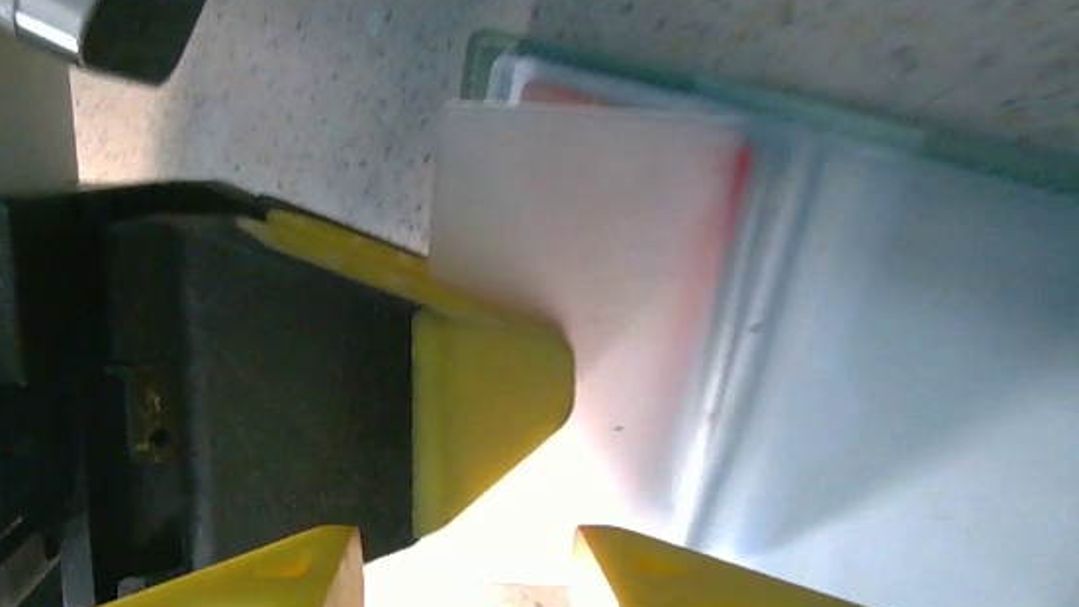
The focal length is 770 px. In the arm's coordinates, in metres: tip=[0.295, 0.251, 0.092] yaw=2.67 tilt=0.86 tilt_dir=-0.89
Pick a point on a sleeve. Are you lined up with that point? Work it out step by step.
Sleeve: at (844, 331)
Where the gripper would land if lowered straight down: (750, 423)
Offset right in the picture ~ 0.015 m
Offset up in the picture ~ 0.020 m
Picture right, in the arm's axes = (cos(yaw), sin(yaw)) = (cos(2.67), sin(2.67)) = (-0.891, 0.454)
Picture up, in the arm's axes = (-sin(yaw), cos(yaw)) = (-0.454, -0.891)
Move = offset right * picture right + offset up * picture up = 0.015 * (-0.891, 0.454) + 0.020 * (-0.454, -0.891) = (-0.022, -0.011) m
Goal = tip + move = (0.295, 0.251) + (-0.022, -0.011) = (0.273, 0.240) m
Length of the move = sqrt((-0.022)**2 + (-0.011)**2) = 0.025 m
Lined up (within 0.02 m)? 0.025 >= 0.02, so no
